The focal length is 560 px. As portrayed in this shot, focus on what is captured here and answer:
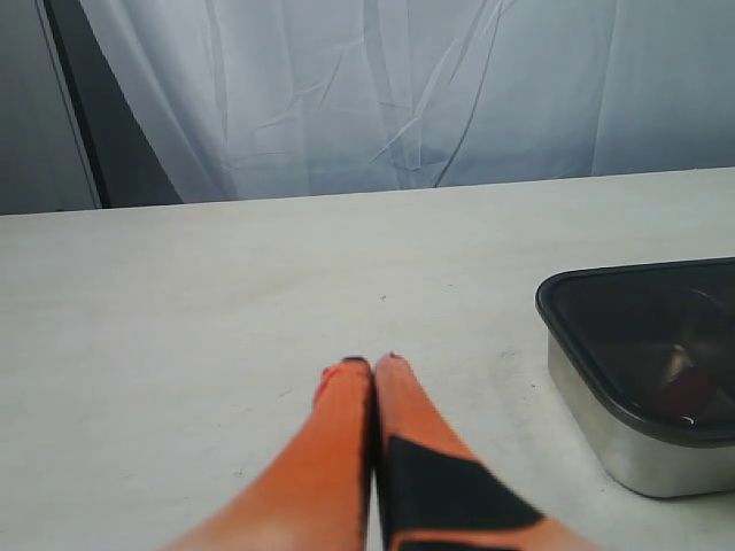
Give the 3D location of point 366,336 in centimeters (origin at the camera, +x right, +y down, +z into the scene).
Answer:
(0.1, 7.0, 45.4)

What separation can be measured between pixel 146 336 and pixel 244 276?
0.362 ft

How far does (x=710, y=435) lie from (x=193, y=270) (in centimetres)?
44.2

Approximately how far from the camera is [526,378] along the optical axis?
1.340ft

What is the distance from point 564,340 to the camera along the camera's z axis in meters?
0.341

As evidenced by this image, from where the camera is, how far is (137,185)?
38.34 inches

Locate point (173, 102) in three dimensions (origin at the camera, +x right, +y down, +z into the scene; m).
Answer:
(-0.252, -0.194, 0.747)

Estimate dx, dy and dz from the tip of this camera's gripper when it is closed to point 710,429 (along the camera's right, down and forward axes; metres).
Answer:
(0.163, 0.054, 0.154)

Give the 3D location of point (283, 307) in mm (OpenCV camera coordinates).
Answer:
(-73, 50, 495)

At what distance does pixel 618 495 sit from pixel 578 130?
573 millimetres

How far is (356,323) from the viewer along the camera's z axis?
0.470 metres

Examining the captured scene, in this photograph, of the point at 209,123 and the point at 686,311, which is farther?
the point at 209,123

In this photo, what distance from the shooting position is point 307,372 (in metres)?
0.420

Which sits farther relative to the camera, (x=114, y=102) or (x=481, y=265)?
(x=114, y=102)

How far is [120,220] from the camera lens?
0.659 meters

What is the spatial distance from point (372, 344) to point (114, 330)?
0.713 feet

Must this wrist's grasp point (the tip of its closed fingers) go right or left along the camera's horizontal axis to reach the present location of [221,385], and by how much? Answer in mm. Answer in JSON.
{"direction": "left", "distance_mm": 107}

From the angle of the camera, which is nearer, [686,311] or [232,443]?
[232,443]

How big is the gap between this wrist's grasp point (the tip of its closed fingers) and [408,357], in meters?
0.316

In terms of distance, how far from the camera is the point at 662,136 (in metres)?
0.800

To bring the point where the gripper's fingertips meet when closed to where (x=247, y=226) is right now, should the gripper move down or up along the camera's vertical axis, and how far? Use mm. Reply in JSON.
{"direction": "up", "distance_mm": 58}

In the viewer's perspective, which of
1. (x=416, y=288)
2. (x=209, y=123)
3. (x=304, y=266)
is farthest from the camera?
(x=209, y=123)

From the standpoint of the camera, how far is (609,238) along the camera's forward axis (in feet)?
1.924

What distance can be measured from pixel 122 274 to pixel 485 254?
356 mm

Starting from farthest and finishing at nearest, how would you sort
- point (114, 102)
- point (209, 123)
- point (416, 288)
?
point (114, 102), point (209, 123), point (416, 288)

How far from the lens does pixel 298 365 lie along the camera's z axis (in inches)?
16.80

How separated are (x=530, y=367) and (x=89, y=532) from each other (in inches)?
11.80
